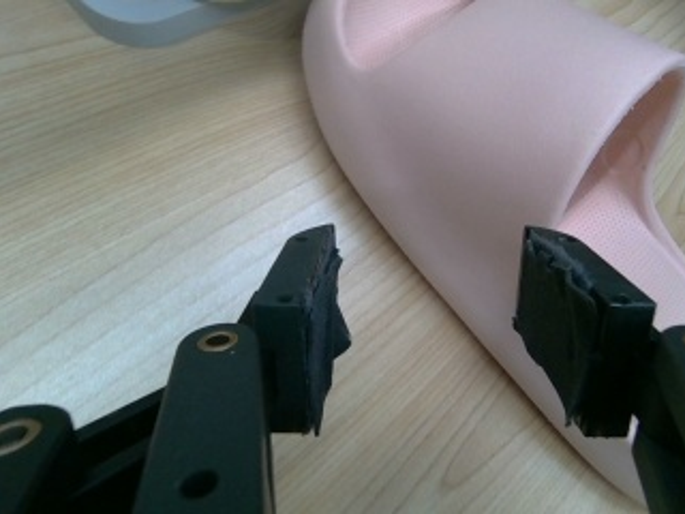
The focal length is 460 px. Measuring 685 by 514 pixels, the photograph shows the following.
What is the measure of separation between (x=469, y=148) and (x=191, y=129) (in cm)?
10.5

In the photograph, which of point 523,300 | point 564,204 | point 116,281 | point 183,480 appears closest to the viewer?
point 183,480

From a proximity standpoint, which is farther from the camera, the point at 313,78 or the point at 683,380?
the point at 313,78

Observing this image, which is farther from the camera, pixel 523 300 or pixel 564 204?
pixel 564 204

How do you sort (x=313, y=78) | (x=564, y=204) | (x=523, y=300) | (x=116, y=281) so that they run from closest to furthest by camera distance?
1. (x=523, y=300)
2. (x=564, y=204)
3. (x=116, y=281)
4. (x=313, y=78)

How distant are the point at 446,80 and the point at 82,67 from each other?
0.135 metres

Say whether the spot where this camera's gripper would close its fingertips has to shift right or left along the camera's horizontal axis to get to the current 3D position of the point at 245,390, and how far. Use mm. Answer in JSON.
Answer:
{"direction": "left", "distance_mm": 33}

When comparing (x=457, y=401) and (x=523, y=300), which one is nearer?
(x=523, y=300)

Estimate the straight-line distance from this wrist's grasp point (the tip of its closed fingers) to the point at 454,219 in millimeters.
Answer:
47

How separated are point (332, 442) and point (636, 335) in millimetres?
105

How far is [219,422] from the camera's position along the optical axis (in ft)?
0.188

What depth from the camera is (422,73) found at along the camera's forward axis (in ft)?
0.498

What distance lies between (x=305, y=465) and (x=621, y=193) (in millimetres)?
160

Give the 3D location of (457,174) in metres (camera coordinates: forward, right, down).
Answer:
(0.146, 0.037, -0.026)

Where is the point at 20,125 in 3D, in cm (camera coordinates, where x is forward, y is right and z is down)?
(16.7, -10.9, -4.5)

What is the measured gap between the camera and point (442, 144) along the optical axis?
0.483ft

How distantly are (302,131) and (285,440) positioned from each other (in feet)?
0.385

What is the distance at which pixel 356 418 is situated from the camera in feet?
0.506

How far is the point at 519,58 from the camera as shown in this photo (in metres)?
0.141

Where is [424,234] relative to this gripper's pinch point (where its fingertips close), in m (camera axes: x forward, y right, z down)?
(0.051, 0.009, -0.014)

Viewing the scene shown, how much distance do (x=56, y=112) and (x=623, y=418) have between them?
0.636 ft

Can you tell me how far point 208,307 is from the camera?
6.21 inches

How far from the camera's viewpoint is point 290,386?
7.7 centimetres

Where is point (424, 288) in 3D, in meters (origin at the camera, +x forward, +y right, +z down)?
(0.178, 0.032, 0.012)

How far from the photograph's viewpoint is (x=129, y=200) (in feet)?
0.543

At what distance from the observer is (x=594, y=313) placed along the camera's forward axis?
7.3 centimetres

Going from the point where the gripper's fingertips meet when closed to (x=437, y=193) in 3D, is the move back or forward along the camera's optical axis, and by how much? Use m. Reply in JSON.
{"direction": "forward", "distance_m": 0.041}
